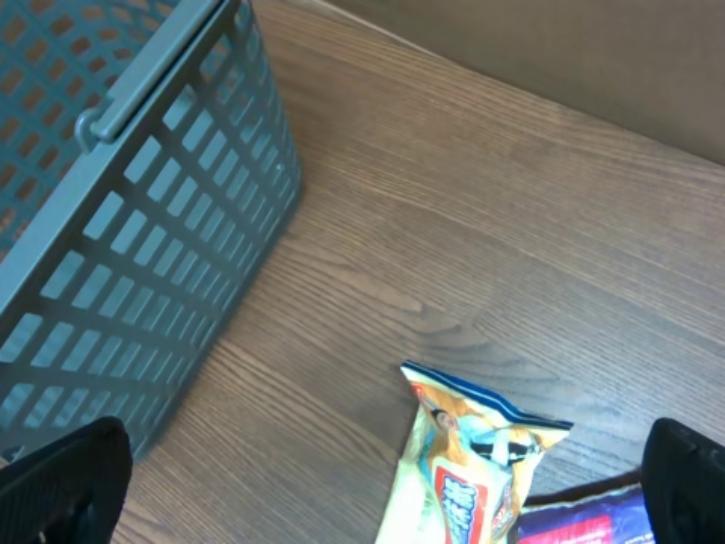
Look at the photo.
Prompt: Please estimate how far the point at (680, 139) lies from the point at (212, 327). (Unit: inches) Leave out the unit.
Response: 18.5

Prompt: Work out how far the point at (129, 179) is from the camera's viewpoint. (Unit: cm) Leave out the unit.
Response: 26.0

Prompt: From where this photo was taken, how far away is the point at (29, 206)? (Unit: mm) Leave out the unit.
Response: 498

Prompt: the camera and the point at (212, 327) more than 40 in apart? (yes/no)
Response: No

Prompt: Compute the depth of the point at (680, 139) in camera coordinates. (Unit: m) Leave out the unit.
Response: 0.458

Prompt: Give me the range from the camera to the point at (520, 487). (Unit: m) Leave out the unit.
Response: 0.344

